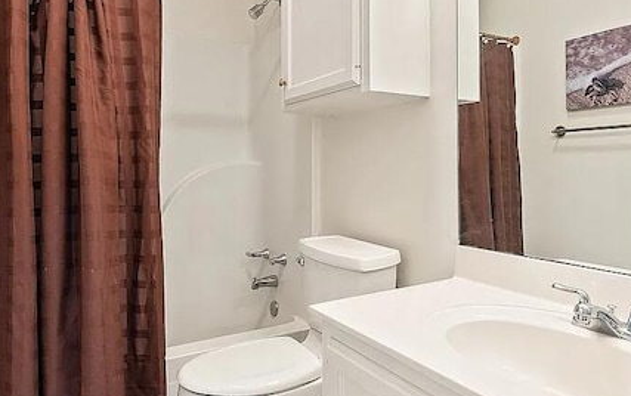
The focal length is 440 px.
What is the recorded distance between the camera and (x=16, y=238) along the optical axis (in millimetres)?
1345

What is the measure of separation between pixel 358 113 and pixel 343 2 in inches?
18.2

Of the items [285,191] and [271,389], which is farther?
[285,191]

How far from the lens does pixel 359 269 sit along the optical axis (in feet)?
4.64

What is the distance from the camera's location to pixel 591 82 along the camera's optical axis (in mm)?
1067

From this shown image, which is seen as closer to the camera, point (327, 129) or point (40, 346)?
point (40, 346)

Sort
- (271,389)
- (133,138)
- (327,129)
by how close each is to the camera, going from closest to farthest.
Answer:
(271,389) → (133,138) → (327,129)

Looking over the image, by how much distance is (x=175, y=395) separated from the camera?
176cm

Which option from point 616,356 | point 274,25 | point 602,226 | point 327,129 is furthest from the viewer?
point 274,25

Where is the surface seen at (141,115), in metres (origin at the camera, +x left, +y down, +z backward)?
(0.65, -0.30, -1.58)

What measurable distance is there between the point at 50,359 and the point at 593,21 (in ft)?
5.97

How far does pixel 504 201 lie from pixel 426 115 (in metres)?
0.37

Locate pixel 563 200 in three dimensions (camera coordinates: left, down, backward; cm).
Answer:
(-61, 0, -112)

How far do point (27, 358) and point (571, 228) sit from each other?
63.5 inches

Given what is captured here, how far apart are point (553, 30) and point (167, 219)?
1812mm

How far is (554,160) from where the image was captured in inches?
44.8

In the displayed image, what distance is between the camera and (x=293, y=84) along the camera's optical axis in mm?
1594

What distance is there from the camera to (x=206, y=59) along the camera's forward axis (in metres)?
2.36

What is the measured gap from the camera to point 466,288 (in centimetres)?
124

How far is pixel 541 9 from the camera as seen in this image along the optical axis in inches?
45.9

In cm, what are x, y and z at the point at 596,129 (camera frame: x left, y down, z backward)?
(-65, -16, -106)

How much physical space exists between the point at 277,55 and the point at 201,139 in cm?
61

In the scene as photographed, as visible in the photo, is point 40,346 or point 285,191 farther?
point 285,191
